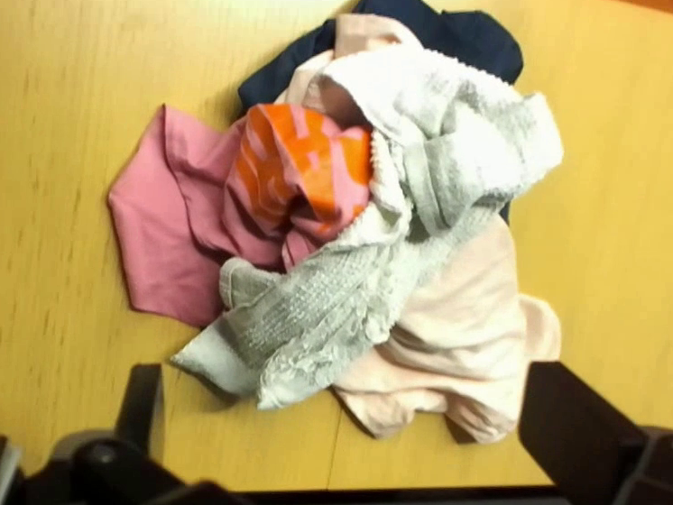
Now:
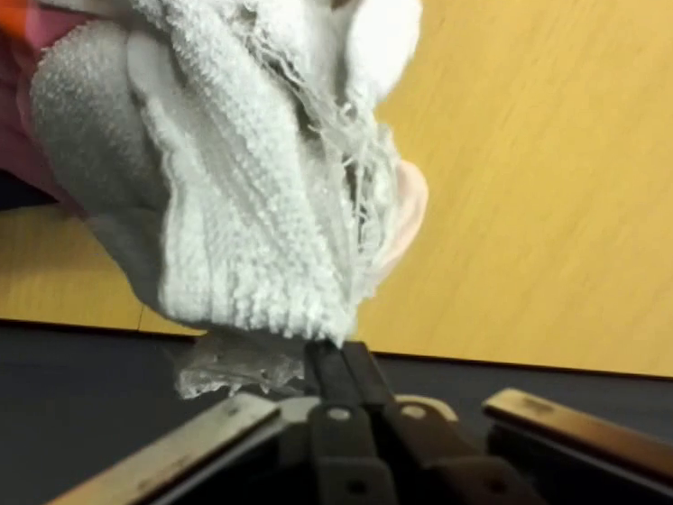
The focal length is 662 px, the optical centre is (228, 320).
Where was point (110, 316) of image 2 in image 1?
[303, 470]
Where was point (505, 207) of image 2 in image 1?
[613, 325]
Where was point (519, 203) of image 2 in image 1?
[622, 320]
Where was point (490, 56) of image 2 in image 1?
[579, 208]
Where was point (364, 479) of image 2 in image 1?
on the gripper
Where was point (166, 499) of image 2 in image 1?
on the gripper
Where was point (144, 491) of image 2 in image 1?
on the gripper
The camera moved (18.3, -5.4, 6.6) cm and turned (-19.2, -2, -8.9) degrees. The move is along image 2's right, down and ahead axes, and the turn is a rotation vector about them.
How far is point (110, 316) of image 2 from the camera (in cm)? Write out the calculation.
Match in image 1: (303, 470)
Lens distortion: small
Without the rotation = (303, 470) rotated by (19.2, 2, 8.9) degrees = (318, 258)
Parallax in x = 318 - 110 = 208 px
Pixels from centre = 318 - 228 = 90 px
Depth = (focal length * move right - pixels from centre * move ahead) / parallax = (662 * 18.3 - 90 * 6.6) / 208 = (12114.6 - 594) / 208 = 11520.6 / 208 = 55.4 cm
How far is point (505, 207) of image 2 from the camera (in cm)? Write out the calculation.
Match in image 1: (613, 325)
Lens distortion: small
Without the rotation = (613, 325) rotated by (19.2, 2, 8.9) degrees = (673, 161)
Parallax in x = 673 - 505 = 168 px
Pixels from centre = 673 - 228 = 445 px
Depth = (focal length * move right - pixels from centre * move ahead) / parallax = (662 * 18.3 - 445 * 6.6) / 168 = (12114.6 - 2937) / 168 = 9177.6 / 168 = 54.6 cm
